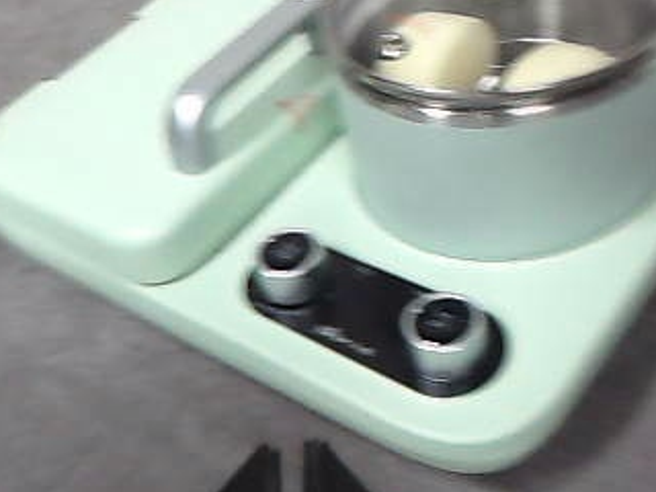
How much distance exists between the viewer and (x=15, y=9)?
81.0cm

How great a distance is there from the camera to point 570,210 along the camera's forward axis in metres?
0.41

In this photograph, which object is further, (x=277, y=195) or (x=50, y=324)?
(x=50, y=324)

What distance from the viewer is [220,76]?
45.1 cm

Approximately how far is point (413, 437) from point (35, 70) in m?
0.50

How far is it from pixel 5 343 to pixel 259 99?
205 mm

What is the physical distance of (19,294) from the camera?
547 millimetres

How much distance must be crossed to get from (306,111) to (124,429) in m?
0.19

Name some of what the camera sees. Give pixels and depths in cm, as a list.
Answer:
- buns (435, 46): 43.0 cm

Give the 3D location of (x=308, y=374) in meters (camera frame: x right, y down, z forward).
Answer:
(-0.008, 0.056, 0.400)

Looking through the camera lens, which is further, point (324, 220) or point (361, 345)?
point (324, 220)

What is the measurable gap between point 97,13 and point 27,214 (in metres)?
0.35

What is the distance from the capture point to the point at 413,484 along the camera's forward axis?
1.356 ft

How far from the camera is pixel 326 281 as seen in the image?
42.7cm

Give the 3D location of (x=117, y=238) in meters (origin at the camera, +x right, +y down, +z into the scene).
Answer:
(-0.102, -0.003, 0.442)

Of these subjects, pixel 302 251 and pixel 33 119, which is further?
pixel 33 119

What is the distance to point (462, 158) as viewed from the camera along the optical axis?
0.39 meters

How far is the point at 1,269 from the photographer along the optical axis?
56.7 centimetres
